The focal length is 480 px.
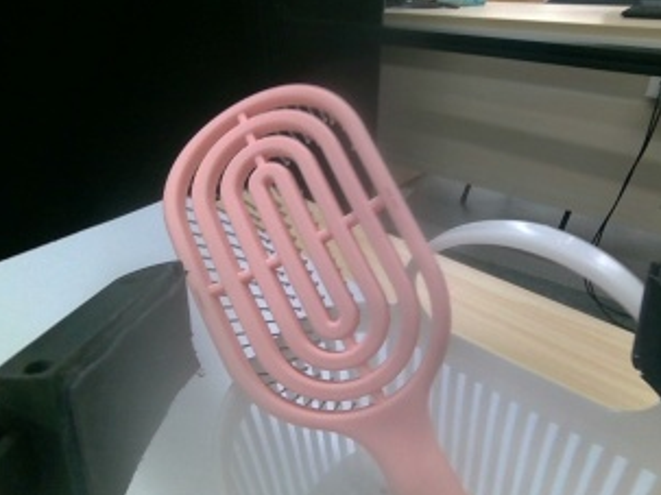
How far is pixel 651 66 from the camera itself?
2.521 ft

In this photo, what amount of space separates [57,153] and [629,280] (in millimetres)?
1244

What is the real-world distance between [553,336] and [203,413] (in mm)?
231

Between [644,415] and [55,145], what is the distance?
1243 mm

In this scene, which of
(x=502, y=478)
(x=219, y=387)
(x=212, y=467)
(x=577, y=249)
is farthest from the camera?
(x=219, y=387)

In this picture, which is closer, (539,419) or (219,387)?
(539,419)

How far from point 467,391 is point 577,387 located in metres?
0.151

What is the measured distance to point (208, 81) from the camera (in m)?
1.400

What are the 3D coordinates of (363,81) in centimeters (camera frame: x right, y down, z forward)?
(8.7, -43.1, 123.0)

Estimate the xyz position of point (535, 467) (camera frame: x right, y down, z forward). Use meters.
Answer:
(0.069, 0.074, 0.154)

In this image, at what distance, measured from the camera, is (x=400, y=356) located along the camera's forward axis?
0.472 ft

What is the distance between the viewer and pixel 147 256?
0.406m

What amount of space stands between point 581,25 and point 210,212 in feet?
3.979

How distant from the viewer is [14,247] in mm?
1103

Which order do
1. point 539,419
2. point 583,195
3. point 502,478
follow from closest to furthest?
point 539,419 → point 502,478 → point 583,195

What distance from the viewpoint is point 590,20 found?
1113mm

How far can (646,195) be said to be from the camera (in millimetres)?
1150

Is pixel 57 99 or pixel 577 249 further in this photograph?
pixel 57 99

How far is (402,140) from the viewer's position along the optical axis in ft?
5.338

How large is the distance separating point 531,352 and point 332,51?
1126mm

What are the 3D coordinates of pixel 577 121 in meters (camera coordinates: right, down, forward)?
(0.647, -0.332, 1.193)

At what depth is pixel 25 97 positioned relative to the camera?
104.1 centimetres

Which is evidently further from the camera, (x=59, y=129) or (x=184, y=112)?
(x=184, y=112)
